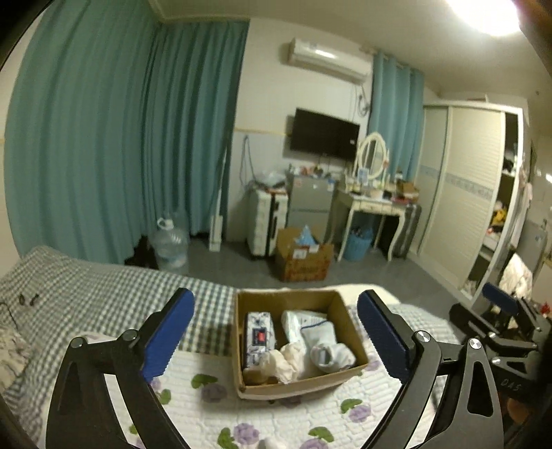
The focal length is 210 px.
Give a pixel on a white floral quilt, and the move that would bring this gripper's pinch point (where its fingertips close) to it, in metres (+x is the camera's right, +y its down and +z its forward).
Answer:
(259,414), offset (-0.026, 0.279, 0.134)

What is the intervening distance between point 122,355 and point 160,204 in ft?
7.417

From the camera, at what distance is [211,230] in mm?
2080

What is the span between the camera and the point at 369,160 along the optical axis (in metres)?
2.121

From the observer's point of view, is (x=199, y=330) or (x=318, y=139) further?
(x=318, y=139)

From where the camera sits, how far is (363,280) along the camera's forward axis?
5.981 ft

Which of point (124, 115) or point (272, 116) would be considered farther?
point (272, 116)

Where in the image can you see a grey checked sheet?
[103, 296]

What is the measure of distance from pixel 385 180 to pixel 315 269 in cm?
142.3

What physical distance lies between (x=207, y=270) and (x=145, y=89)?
6.031ft

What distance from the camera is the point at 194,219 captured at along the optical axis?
2.124m

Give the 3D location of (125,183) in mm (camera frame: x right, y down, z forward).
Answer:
(-1280, -415, 1477)

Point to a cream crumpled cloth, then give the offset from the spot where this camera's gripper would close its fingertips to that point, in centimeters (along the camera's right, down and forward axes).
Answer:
(281, 359), offset (1.1, 14.9, 13.7)

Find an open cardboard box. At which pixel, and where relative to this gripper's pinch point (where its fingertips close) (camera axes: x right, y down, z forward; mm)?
(341,307), offset (135, 116, 264)

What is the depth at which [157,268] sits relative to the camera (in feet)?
5.191

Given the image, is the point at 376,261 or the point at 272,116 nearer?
the point at 272,116

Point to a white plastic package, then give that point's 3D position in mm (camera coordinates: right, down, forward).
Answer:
(299, 319), at (50, 175, 402)

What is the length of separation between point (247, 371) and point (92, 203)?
1407 mm

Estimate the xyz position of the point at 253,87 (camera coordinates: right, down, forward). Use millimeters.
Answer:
(-204, -1385, 1702)

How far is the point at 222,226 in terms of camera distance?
2.194m

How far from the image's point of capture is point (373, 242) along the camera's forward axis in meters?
2.542

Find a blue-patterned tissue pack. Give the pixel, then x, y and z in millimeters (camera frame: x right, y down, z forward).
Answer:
(259, 333), at (-25, 169, 328)

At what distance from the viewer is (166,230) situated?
4.719ft
